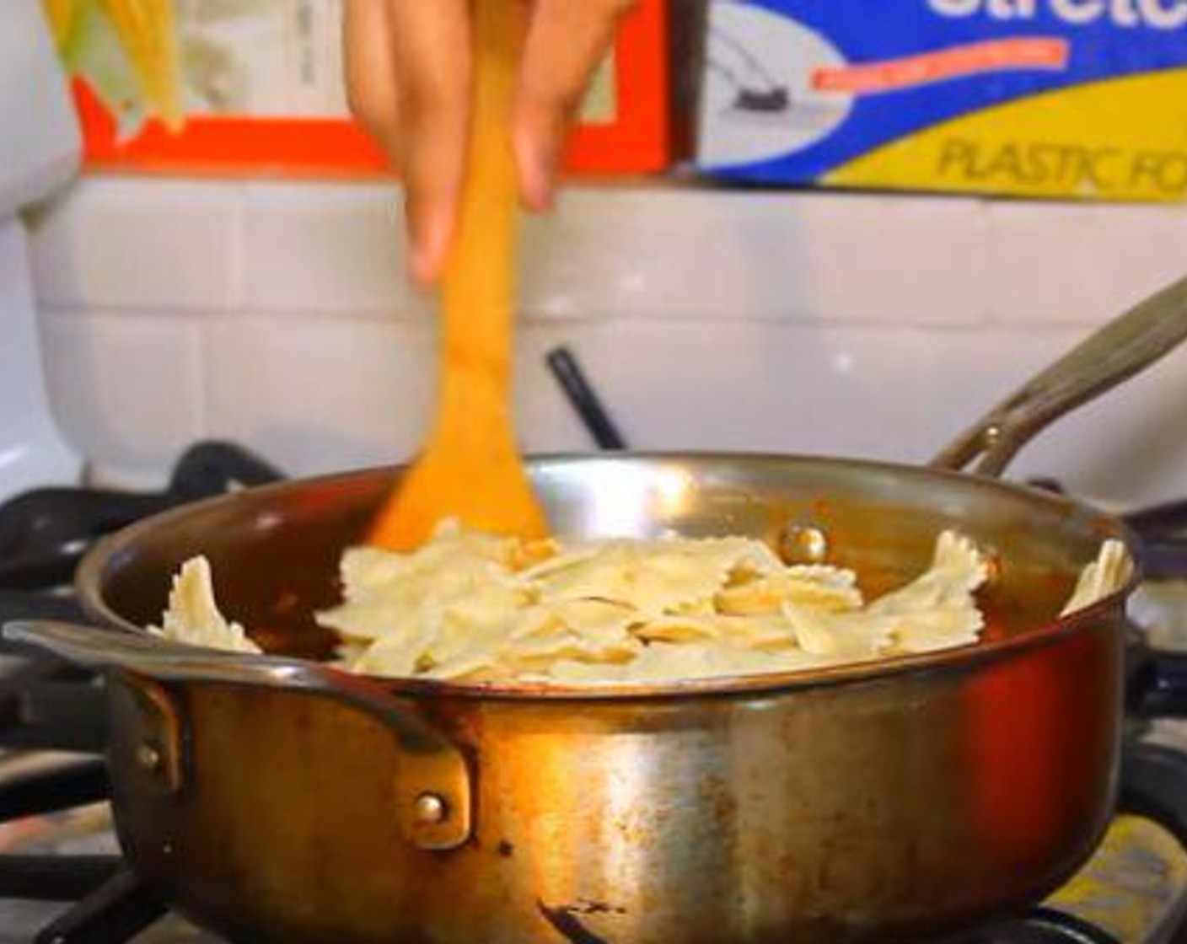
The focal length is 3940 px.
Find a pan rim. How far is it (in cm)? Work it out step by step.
Position in the image: (687, 686)
Endpoints: (75, 580), (1129, 594)
Apparent size = √((1129 - 75)² + (594 - 580)²) = 1054 px
Actual size ≈ 27.5 cm
Distance from the camera = focal length × actual size / apparent size = 3940 × 27.5 / 1054 = 102.8 cm
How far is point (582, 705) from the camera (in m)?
0.995
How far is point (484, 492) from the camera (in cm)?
130.4
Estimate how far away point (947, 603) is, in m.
1.217
